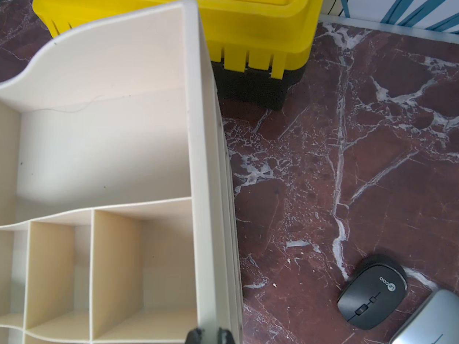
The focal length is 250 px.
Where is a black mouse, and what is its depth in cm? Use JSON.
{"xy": [372, 291], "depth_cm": 32.4}
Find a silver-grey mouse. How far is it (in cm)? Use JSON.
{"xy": [430, 333], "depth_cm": 31.2}
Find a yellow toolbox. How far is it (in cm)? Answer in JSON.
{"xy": [243, 22], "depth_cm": 25.0}
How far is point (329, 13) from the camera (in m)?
0.429
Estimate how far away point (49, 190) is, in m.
0.174
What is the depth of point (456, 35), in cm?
38.1
